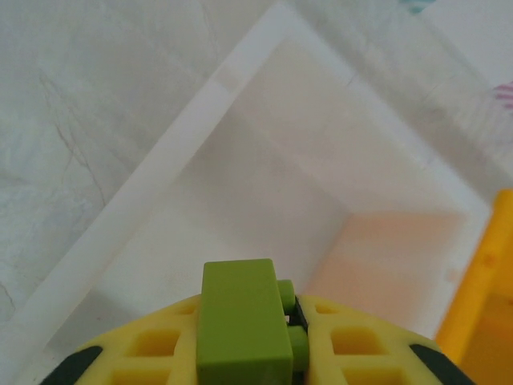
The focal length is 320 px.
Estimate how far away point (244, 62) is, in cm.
9.8
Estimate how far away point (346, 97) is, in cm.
11.0
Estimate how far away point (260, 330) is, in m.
0.067
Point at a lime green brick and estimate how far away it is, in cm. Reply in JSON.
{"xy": [244, 348], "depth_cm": 6.4}
